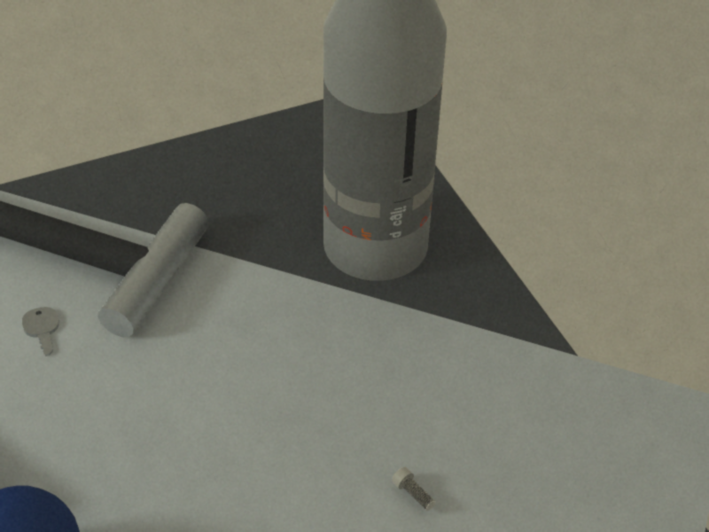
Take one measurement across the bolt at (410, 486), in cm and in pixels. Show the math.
Physical span ≈ 3.0 cm
Edge pixels: (396, 471), (431, 507)
Span in pixels = √((431 - 396)² + (507 - 471)²) = 50 px
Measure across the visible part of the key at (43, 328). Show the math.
Physical span ≈ 2.0 cm
Edge pixels: (34, 336), (57, 316)
Span in pixels = √((57 - 34)² + (336 - 316)²) = 30 px
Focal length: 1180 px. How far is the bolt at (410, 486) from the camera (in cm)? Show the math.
Depth = focal length × physical span / span in pixels = 1180 × 3.0 / 50 = 70.8 cm
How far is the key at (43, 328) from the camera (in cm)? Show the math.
Depth = focal length × physical span / span in pixels = 1180 × 2.0 / 30 = 78.7 cm
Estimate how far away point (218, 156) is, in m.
0.925
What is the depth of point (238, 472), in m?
0.722
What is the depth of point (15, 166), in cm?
227.7
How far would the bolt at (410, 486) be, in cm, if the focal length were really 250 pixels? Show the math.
Depth = focal length × physical span / span in pixels = 250 × 3.0 / 50 = 15.0 cm
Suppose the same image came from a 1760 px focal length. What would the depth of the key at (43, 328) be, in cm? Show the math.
Depth = focal length × physical span / span in pixels = 1760 × 2.0 / 30 = 117.3 cm
